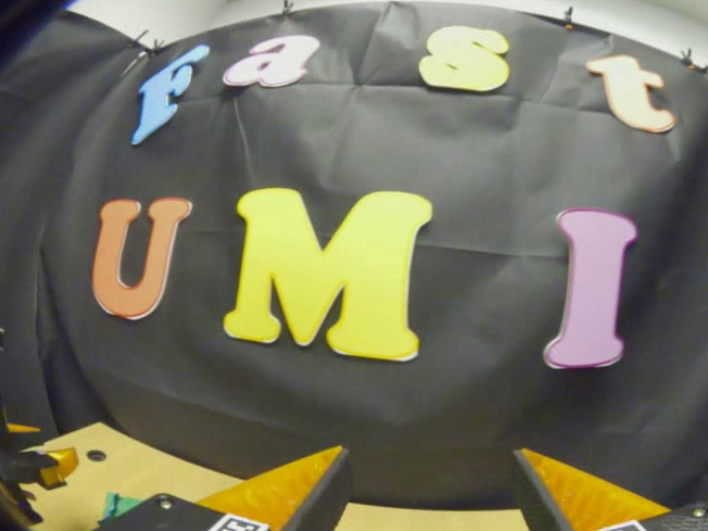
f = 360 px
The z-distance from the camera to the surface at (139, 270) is sixty-six centimetres.
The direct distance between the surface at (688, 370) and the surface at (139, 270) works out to one hundred fifteen centimetres.
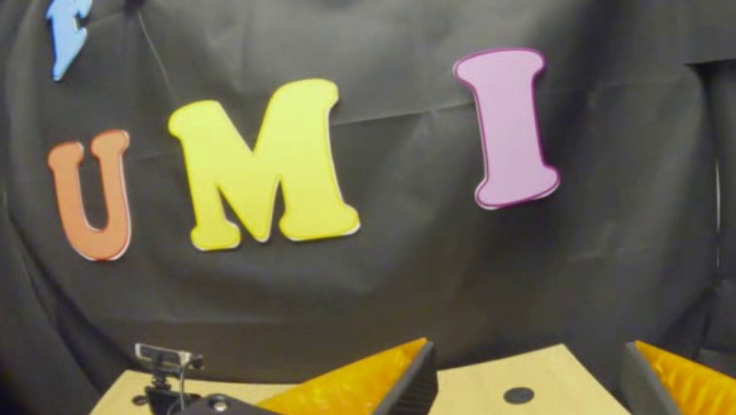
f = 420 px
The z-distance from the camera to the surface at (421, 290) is seventy-two centimetres.
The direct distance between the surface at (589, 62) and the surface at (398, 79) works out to thirty-six centimetres.
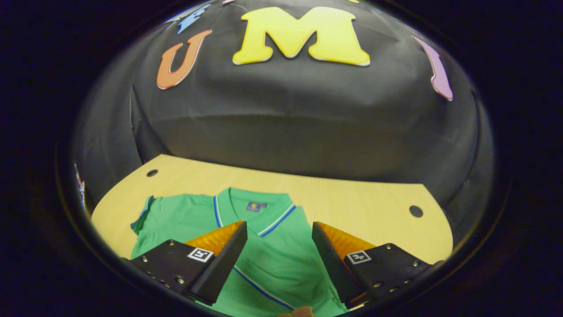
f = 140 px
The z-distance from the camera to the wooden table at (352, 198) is twenty-nine centimetres.
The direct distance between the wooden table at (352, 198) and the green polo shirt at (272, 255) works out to twenty-two centimetres.
